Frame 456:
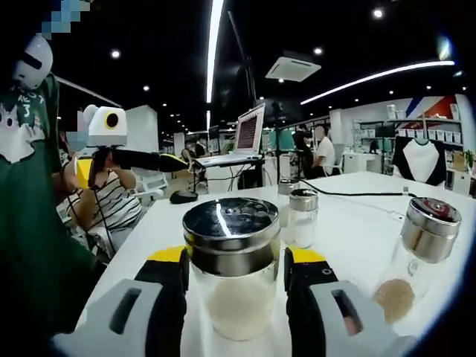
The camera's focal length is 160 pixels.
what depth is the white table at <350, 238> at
Approximately 20.5cm.

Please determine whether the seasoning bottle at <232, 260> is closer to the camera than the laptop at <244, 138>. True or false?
true

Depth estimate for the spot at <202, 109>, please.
Close to 496.3cm.

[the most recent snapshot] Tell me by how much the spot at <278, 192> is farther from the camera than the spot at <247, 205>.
By about 20.0cm.

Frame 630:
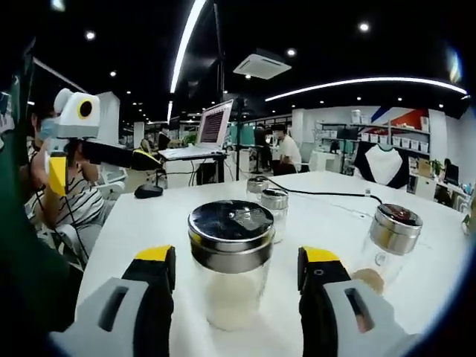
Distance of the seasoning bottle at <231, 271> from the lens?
Roughly 7.4cm.

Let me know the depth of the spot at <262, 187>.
About 30.2cm.

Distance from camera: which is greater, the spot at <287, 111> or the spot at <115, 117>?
I'd go with the spot at <287, 111>.

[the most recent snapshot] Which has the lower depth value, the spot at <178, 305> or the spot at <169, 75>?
The spot at <178, 305> is nearer the lens.

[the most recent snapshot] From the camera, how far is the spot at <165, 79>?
About 311.1cm from the camera.

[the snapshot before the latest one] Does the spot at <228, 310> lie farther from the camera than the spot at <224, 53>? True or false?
false

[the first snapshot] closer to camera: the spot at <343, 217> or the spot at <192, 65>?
The spot at <343, 217> is closest.

